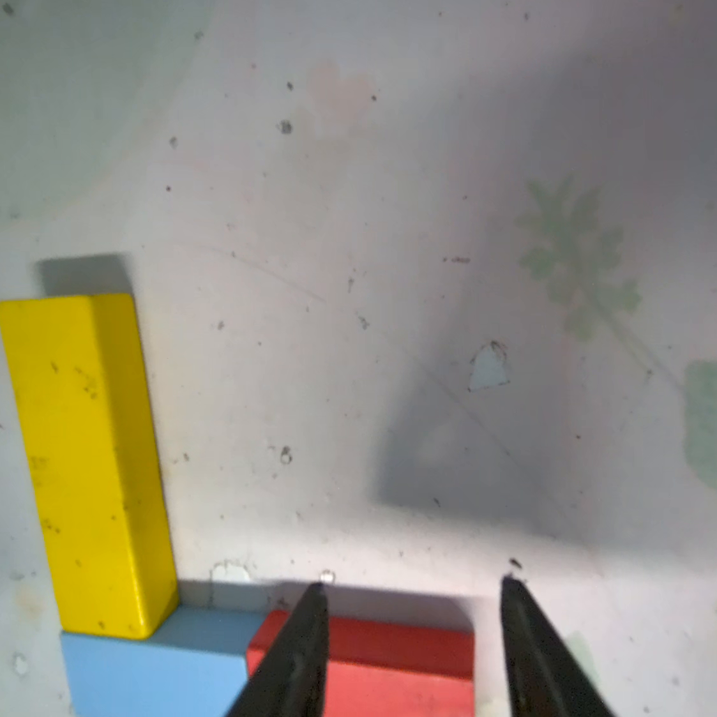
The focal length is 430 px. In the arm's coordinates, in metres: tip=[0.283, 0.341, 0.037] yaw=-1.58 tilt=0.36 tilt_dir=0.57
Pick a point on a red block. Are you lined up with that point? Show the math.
Red block: at (400, 672)
Spot straight below the gripper: (419, 537)
Error right in the image ≈ -0.003 m
Error up in the image ≈ -0.026 m
Image right, in the arm's axes = (cos(yaw), sin(yaw)) = (cos(-1.58), sin(-1.58)) = (-0.009, -1.000)
Image up, in the arm's axes = (-sin(yaw), cos(yaw)) = (1.000, -0.009)
Move = error right × image right + error up × image up = -0.003 × (-0.009, -1.000) + (-0.026) × (1.000, -0.009) = (-0.026, 0.003) m
New position = tip + move = (0.283, 0.341) + (-0.026, 0.003) = (0.257, 0.344) m
Distance to move = √((-0.026)² + 0.003²) = 0.026 m
Lined up (within 0.02 m)? 0.026 ≥ 0.02, so no
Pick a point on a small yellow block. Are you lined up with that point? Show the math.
Small yellow block: at (72, 343)
Spot straight below the gripper: (419, 537)
Error right in the image ≈ -0.086 m
Error up in the image ≈ 0.048 m
Image right, in the arm's axes = (cos(yaw), sin(yaw)) = (cos(-1.58), sin(-1.58)) = (-0.009, -1.000)
Image up, in the arm's axes = (-sin(yaw), cos(yaw)) = (1.000, -0.009)
Move = error right × image right + error up × image up = -0.086 × (-0.009, -1.000) + 0.048 × (1.000, -0.009) = (0.049, 0.086) m
New position = tip + move = (0.283, 0.341) + (0.049, 0.086) = (0.332, 0.427) m
Distance to move = √(0.049² + 0.086²) = 0.099 m
Lined up (within 0.02 m)? 0.099 ≥ 0.02, so no
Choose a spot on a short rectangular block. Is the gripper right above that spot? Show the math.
Short rectangular block: at (178, 675)
Spot straight below the gripper: (419, 537)
Error right in the image ≈ -0.065 m
Error up in the image ≈ -0.039 m
Image right, in the arm's axes = (cos(yaw), sin(yaw)) = (cos(-1.58), sin(-1.58)) = (-0.009, -1.000)
Image up, in the arm's axes = (-sin(yaw), cos(yaw)) = (1.000, -0.009)
Move = error right × image right + error up × image up = -0.065 × (-0.009, -1.000) + (-0.039) × (1.000, -0.009) = (-0.038, 0.065) m
New position = tip + move = (0.283, 0.341) + (-0.038, 0.065) = (0.245, 0.406) m
Distance to move = √((-0.038)² + 0.065²) = 0.075 m
Lined up (within 0.02 m)? 0.075 ≥ 0.02, so no
